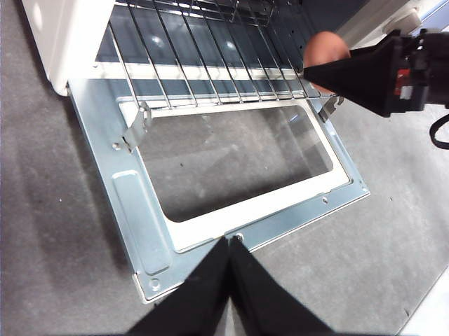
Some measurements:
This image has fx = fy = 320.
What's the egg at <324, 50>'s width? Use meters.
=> Something like 0.040 meters.
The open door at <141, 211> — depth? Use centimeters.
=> It's 22.2 centimeters away.
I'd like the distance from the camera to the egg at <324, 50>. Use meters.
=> That's 0.318 meters.
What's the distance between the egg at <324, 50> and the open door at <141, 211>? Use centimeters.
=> Looks like 23.5 centimeters.
